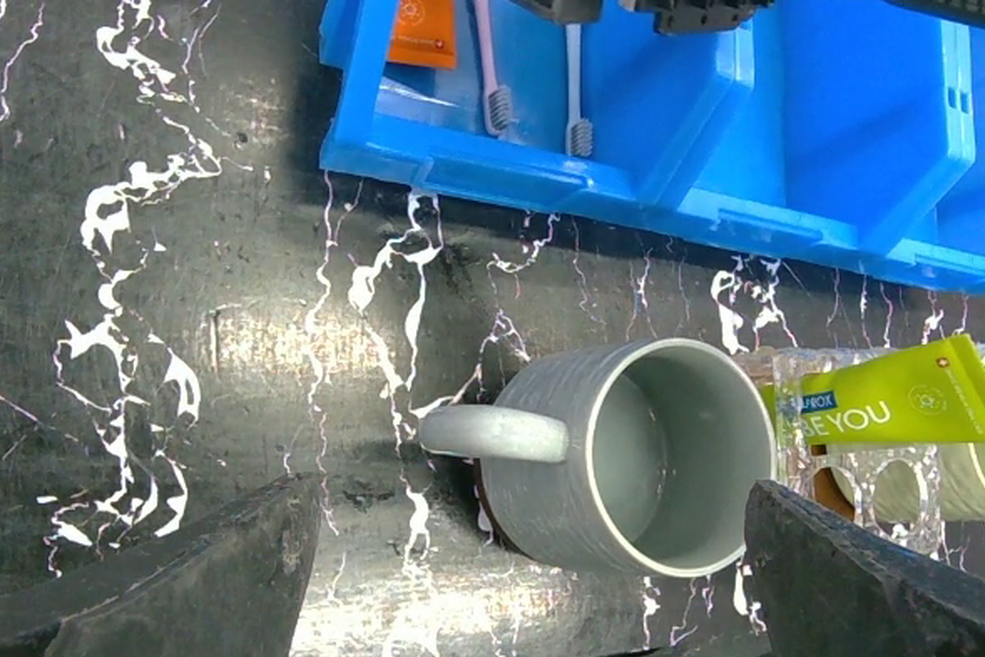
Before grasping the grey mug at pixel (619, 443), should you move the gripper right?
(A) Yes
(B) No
A

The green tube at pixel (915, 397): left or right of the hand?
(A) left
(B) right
B

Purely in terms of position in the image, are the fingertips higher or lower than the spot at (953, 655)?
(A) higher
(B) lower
A

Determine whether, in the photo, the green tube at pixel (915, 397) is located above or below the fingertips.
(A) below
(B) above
B

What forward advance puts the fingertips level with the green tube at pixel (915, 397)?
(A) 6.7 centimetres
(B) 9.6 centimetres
B

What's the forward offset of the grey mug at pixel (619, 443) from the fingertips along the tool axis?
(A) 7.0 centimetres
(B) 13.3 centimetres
B

